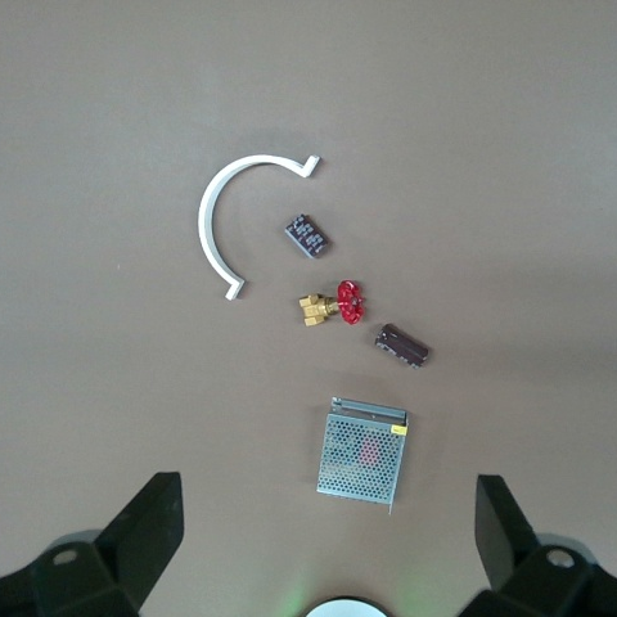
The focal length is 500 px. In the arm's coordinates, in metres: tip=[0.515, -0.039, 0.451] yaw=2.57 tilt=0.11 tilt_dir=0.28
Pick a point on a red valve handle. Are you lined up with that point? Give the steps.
Red valve handle: pixel (351, 309)
Spot straight below the gripper: (379, 300)
Error right in the image ~ -0.031 m
Error up in the image ~ -0.003 m
Image right, in the arm's axes = (cos(yaw), sin(yaw)) = (cos(2.57), sin(2.57)) = (-0.841, 0.541)
Image up, in the arm's axes = (-sin(yaw), cos(yaw)) = (-0.541, -0.841)
Move = error right * image right + error up * image up = -0.031 * (-0.841, 0.541) + (-0.003) * (-0.541, -0.841) = (0.028, -0.014) m
Goal = tip + move = (0.515, -0.039) + (0.028, -0.014) = (0.543, -0.053) m
Length of the move = sqrt(0.028**2 + (-0.014)**2) = 0.031 m
Lined up (within 0.02 m)? 0.031 >= 0.02, so no
